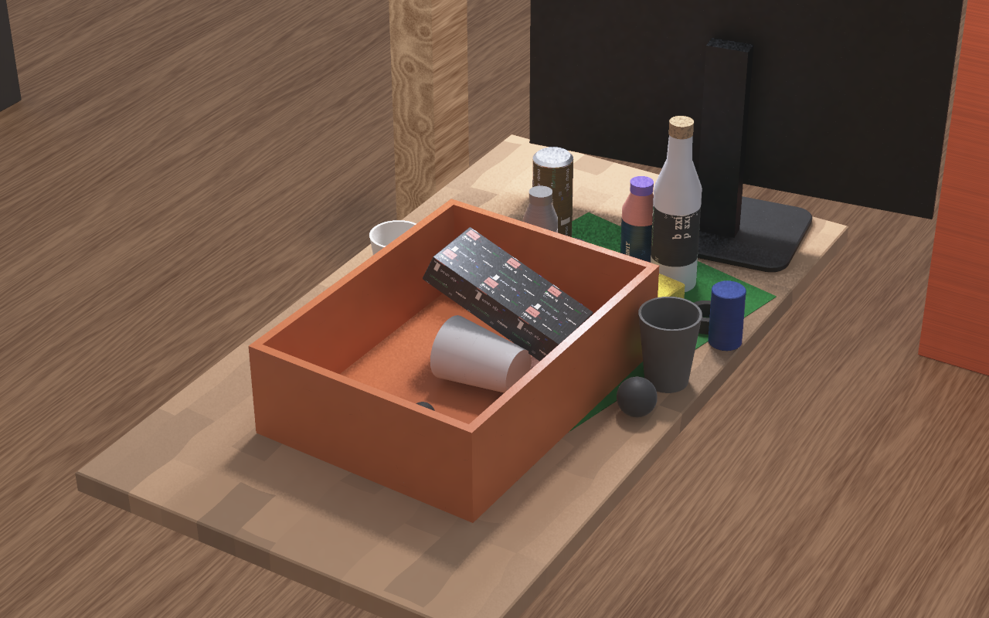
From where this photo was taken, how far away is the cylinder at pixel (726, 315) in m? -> 2.28
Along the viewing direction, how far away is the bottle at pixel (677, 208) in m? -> 2.35
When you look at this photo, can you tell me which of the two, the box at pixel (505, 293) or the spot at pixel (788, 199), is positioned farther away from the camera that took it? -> spot at pixel (788, 199)
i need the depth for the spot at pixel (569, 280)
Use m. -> 2.32
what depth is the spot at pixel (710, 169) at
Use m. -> 2.48
